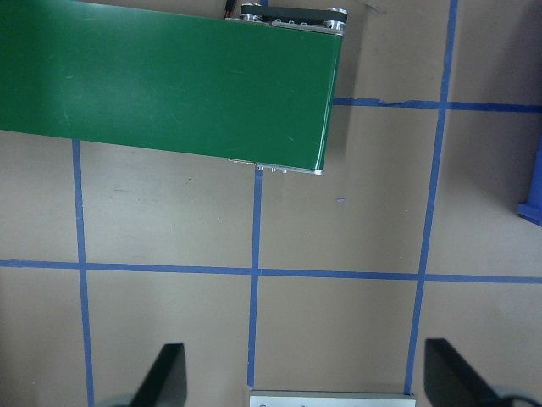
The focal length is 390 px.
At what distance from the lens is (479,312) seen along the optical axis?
57.6 cm

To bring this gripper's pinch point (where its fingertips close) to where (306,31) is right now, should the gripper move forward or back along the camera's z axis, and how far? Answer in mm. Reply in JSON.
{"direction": "forward", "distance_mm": 269}

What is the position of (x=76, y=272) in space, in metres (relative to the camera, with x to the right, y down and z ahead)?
(-0.285, 0.102, 0.559)

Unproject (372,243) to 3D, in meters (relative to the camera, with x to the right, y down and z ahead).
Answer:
(0.136, 0.061, 0.554)

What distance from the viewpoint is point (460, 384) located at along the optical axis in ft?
0.382

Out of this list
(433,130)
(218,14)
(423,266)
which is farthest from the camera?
(423,266)

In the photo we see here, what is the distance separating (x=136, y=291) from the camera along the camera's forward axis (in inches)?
22.26

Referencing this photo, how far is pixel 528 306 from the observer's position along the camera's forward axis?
575 mm

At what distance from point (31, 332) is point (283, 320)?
373 millimetres

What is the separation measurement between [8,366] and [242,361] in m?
0.355

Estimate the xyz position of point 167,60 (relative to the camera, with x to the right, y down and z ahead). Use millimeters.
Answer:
(-121, -156, 436)

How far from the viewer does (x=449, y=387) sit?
12.4 cm

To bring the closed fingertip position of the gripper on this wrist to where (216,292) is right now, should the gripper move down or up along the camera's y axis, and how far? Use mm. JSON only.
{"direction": "down", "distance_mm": 73}

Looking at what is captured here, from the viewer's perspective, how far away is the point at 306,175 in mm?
533

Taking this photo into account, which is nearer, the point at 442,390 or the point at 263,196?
the point at 442,390

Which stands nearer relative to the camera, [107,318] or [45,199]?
[45,199]

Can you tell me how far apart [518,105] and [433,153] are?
0.126 meters

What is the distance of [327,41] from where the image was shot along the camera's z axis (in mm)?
432

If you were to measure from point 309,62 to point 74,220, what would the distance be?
1.250ft

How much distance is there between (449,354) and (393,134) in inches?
16.93

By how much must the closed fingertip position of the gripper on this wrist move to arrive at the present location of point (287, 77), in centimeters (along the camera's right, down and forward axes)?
(0.2, -19.8, 27.9)

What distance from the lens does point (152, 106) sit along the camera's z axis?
0.444 m

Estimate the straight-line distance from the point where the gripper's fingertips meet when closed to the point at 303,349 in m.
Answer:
0.458

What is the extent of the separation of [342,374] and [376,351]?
0.206 ft

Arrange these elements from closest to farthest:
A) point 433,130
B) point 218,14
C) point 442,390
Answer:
point 442,390 < point 218,14 < point 433,130

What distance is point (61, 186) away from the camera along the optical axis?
53.3 centimetres

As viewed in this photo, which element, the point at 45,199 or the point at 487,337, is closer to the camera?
the point at 45,199
